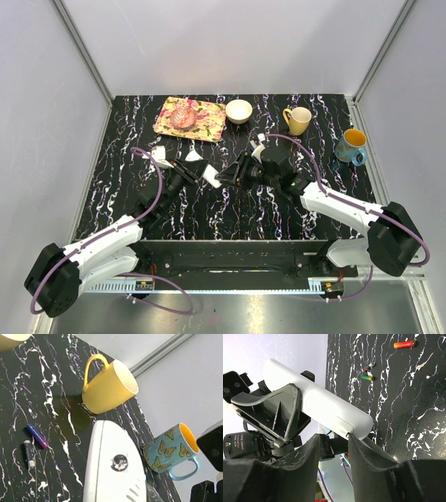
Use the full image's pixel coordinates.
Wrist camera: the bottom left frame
Q1. How far off is the remote control at pixel <114, 485> from whoever took this picture, in metres? No need to be exact.
A1. 0.09 metres

Q2. How far off is the remote control at pixel <114, 485> from the spot at <32, 338>, in metres? No need to be exact.
A2. 0.58 metres

Q3. which is deeper the spot at <32, 338> or the spot at <13, 334>
A3. The spot at <32, 338>

Q4. Work out how far the spot at <72, 484> is from the camera's viewpoint. (in metres) No need to be exact.
A4. 0.46 metres

Q5. Camera-to-spot at <83, 438> range, in metres? No need to be exact.
A5. 0.56 metres

Q6. Can you tell how far the spot at <170, 382> is from the camera, in metres? No need to be exact.
A6. 0.92 metres

Q7. what depth is the spot at <0, 364> at
(in metres) No need to be exact.
A7. 0.49 metres

Q8. What's the depth to the spot at <0, 427>, in metres? No need to be exact.
A8. 0.41 metres

